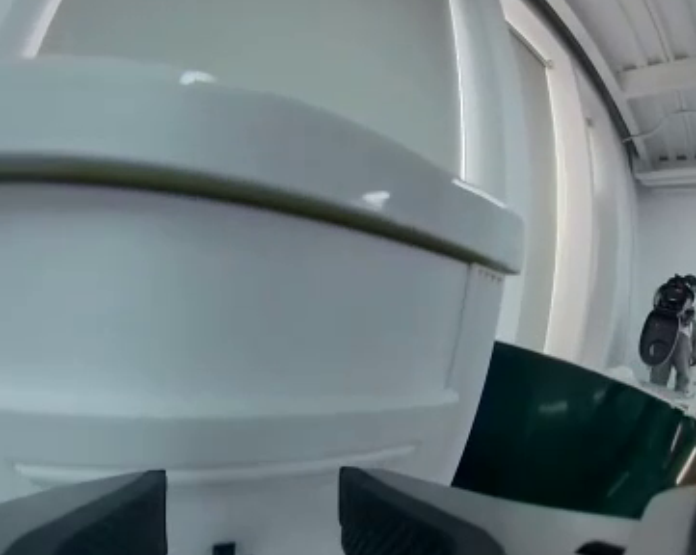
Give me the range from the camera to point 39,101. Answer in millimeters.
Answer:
Roughly 67 millimeters.
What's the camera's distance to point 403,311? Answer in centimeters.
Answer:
Looks like 18.5 centimeters.
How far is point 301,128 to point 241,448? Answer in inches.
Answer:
About 6.3 inches.
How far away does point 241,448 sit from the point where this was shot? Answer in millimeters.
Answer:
Around 123 millimeters.
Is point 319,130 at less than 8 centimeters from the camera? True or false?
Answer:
false
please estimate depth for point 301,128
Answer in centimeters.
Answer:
It's roughly 13.3 centimeters from the lens.
